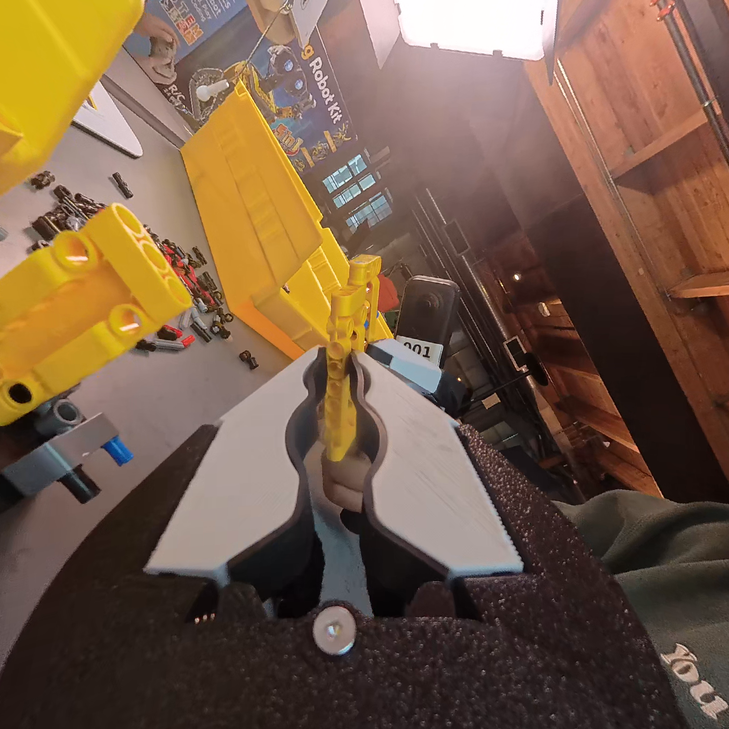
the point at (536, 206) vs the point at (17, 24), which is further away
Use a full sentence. Between the point at (536, 206) and the point at (17, 24), the greater distance from the camera belongs to the point at (536, 206).
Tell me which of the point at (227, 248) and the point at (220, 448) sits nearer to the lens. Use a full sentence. Measured from the camera, the closer of the point at (227, 248) and the point at (220, 448) is the point at (220, 448).
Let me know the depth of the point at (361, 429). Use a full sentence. The z-distance from the camera to the point at (361, 429) is 109 millimeters.
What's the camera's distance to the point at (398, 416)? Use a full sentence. The z-distance from the camera to the point at (398, 416) is 100 millimeters.
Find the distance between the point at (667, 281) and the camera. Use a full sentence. The camera is separated from the point at (667, 281) by 3771 millimeters.
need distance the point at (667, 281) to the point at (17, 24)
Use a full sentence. The real-world distance between the point at (667, 281) and the point at (17, 24) is approximately 4734 millimeters.
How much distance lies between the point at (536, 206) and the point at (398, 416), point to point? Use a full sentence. From the point at (536, 206) to the point at (398, 416) it is 4629 millimeters.
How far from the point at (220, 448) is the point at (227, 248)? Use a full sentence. The segment joining the point at (227, 248) and the point at (220, 448) has a length of 310 millimeters.
